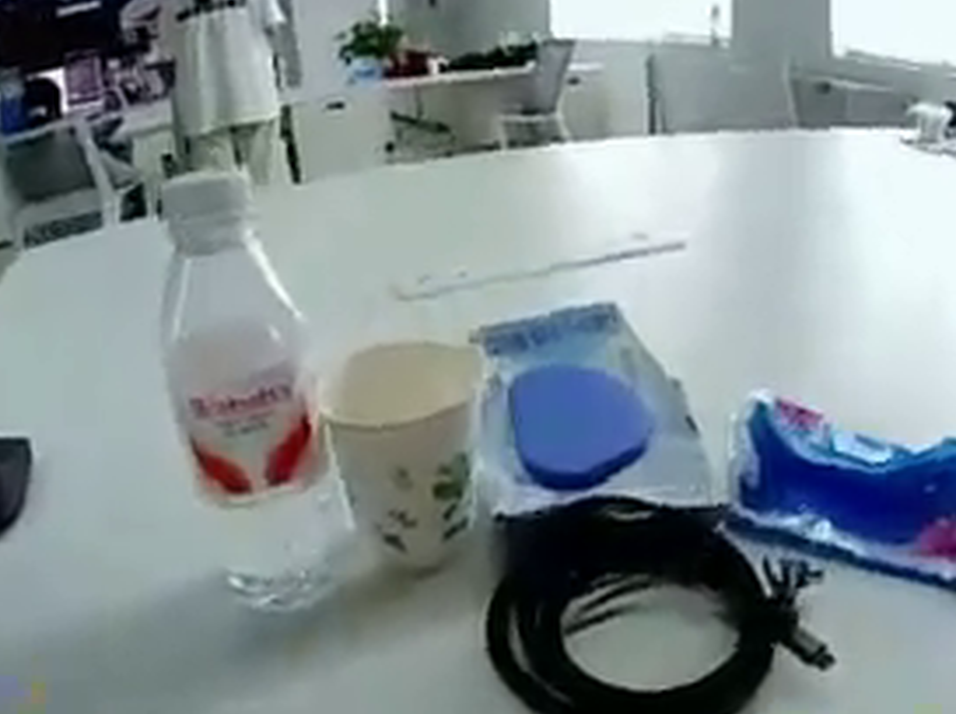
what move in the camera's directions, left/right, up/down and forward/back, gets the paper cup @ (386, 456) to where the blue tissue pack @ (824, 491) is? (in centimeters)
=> right: 20.3 cm, down: 2.1 cm, forward: 4.1 cm
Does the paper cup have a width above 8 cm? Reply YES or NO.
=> NO
